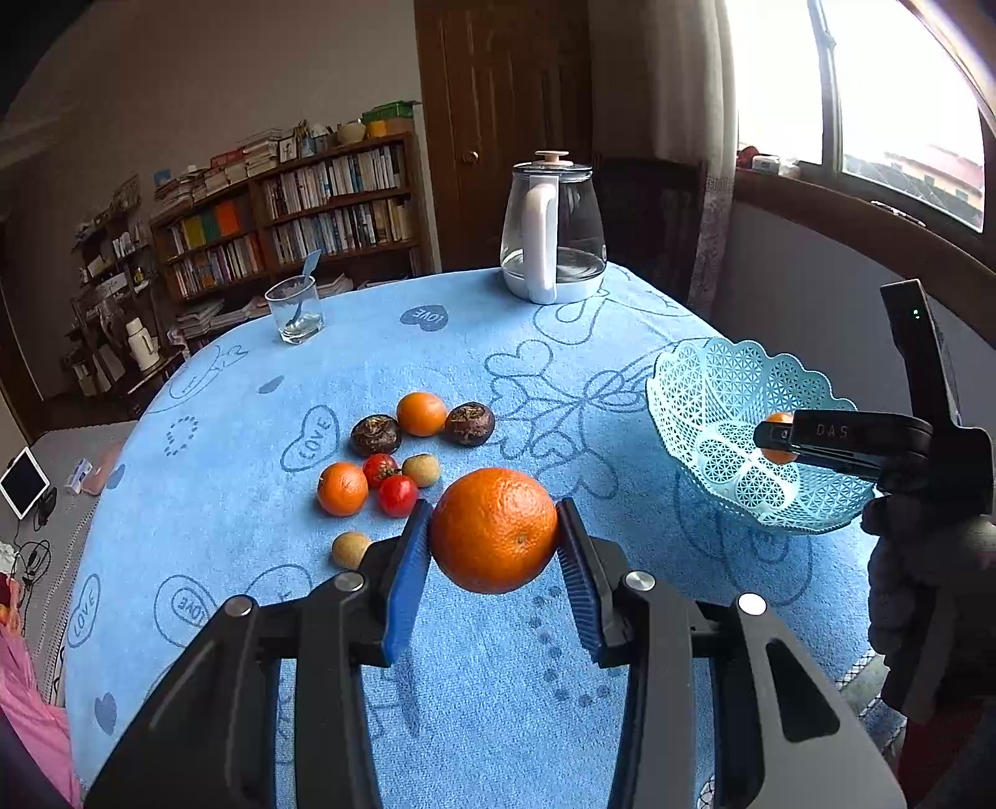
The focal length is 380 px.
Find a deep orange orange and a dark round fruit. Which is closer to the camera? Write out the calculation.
Deep orange orange: at (492, 529), depth ≈ 10.0 cm
Dark round fruit: at (468, 425), depth ≈ 29.7 cm
Comparison: 10.0 < 29.7
Closer to the camera: deep orange orange
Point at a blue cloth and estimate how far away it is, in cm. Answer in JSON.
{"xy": [496, 709], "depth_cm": 15.1}
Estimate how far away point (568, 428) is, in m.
0.31
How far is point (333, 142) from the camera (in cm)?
130.9
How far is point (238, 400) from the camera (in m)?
0.37
